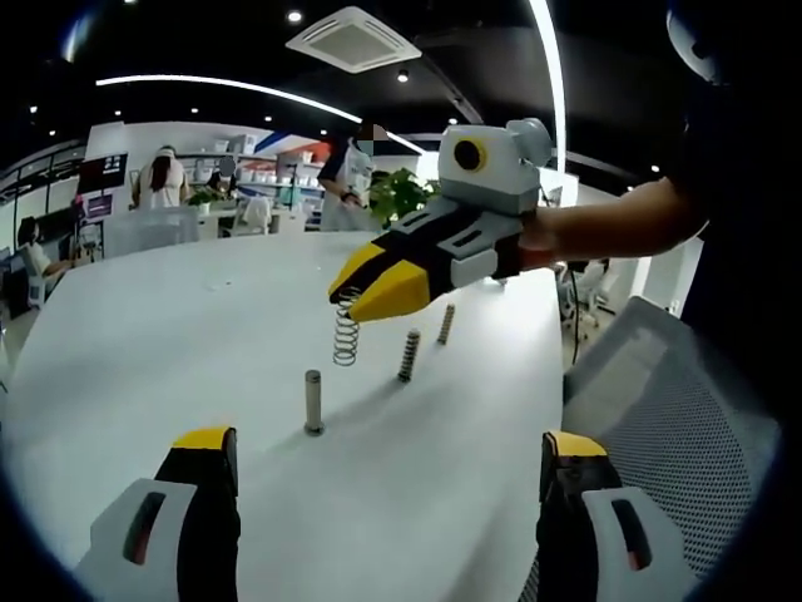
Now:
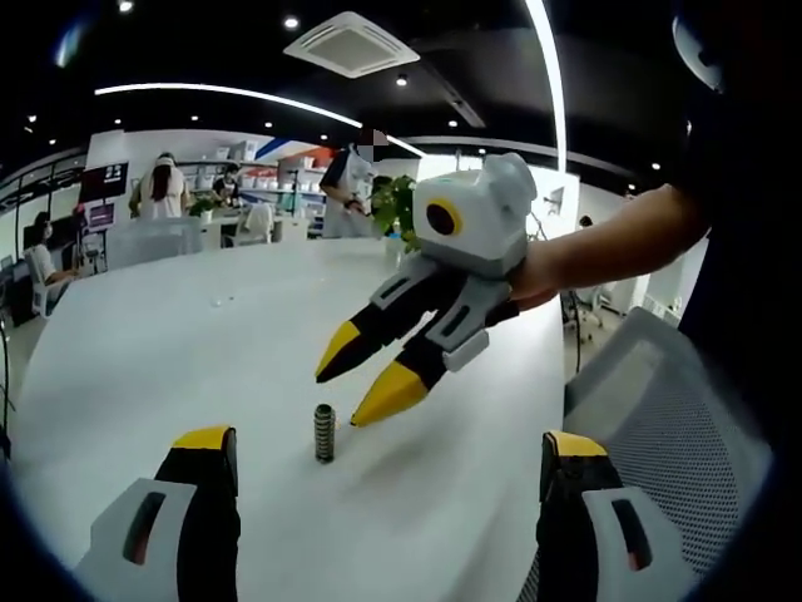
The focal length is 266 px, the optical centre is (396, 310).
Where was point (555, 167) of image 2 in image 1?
[554, 167]
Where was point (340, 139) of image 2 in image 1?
[339, 134]
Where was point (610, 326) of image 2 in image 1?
[607, 324]
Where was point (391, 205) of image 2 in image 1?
[390, 197]
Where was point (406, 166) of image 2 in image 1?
[405, 162]
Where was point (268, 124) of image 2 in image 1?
[268, 118]
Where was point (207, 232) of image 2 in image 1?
[204, 224]
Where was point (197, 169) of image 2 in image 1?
[195, 162]
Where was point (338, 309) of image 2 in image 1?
hidden
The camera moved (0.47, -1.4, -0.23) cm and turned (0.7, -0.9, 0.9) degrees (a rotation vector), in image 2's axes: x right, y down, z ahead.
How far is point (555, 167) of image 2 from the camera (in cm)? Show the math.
In image 1: (554, 167)
Lens distortion: too large to triangulate
Estimated depth ≈ 378.1 cm
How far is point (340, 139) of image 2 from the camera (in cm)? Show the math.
In image 1: (339, 134)
Lens distortion: too large to triangulate
Estimated depth ≈ 466.0 cm
